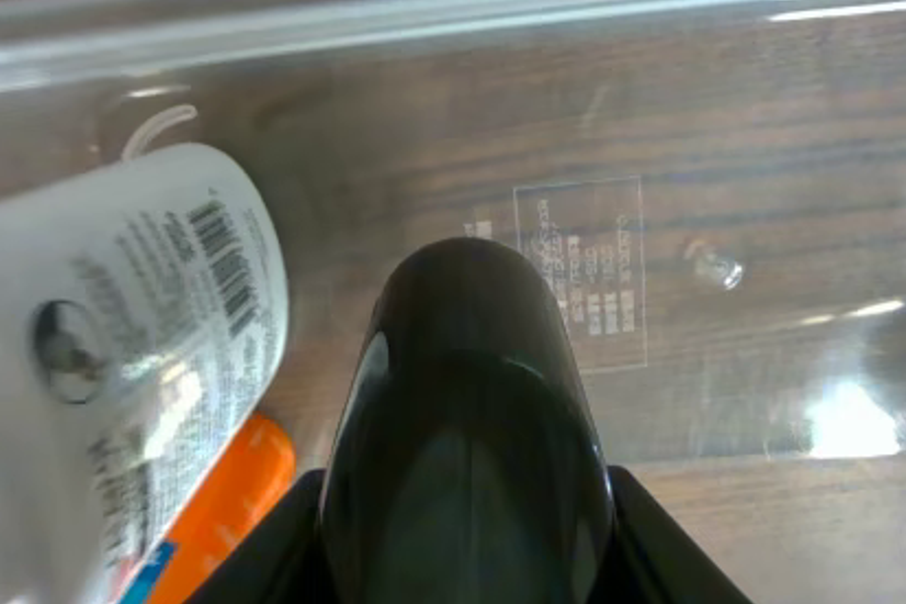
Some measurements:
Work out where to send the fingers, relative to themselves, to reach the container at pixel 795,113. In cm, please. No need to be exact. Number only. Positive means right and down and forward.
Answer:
(7, -3, 9)
